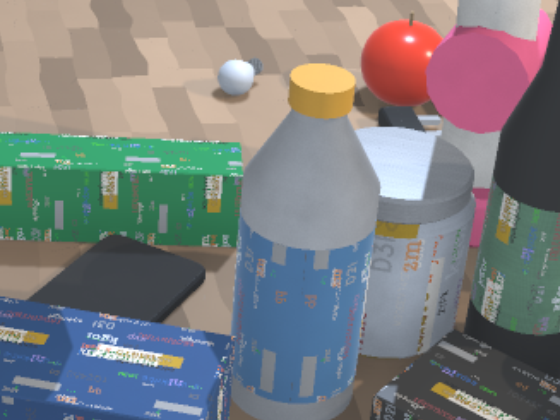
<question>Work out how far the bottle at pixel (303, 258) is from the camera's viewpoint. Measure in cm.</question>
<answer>65.7</answer>
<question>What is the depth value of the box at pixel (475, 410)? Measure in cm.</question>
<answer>68.8</answer>
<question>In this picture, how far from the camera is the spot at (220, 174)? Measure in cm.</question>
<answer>81.9</answer>
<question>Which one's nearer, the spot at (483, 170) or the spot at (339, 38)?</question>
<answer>spot at (483, 170)</answer>
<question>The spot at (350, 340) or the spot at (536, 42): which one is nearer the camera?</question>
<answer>spot at (350, 340)</answer>
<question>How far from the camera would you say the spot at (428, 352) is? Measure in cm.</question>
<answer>72.6</answer>
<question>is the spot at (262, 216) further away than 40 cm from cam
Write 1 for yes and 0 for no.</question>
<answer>1</answer>
